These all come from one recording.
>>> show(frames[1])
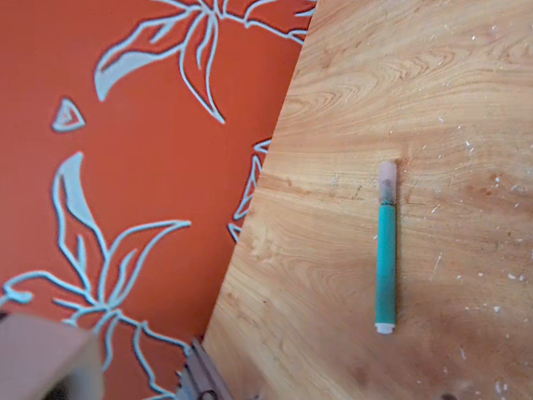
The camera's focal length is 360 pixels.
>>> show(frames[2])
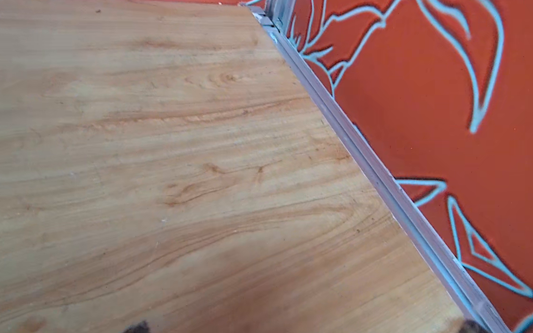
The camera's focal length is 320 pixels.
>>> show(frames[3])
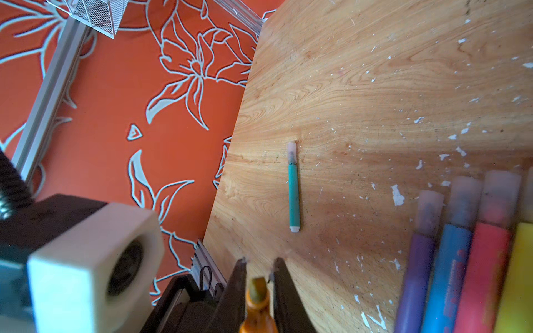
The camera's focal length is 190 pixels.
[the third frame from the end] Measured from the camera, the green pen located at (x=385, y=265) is 27.6 centimetres away.
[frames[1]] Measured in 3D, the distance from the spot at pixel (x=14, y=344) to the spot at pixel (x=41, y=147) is 50.6 centimetres.
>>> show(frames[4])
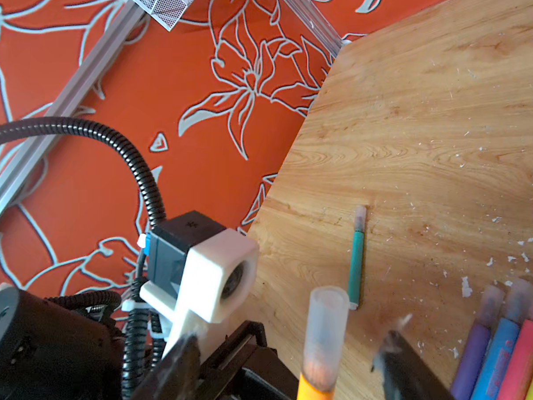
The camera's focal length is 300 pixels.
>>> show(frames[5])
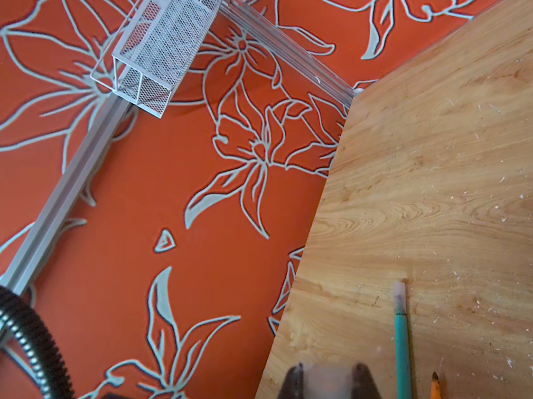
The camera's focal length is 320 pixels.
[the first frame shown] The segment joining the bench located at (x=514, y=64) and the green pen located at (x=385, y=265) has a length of 17.2 centimetres.
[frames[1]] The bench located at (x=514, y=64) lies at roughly 23.2 centimetres from the camera.
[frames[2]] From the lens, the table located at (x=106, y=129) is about 27.5 centimetres away.
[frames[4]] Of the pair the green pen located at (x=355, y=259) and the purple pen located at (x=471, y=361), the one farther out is the green pen.
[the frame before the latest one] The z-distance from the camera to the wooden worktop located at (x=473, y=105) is 37.3 centimetres.
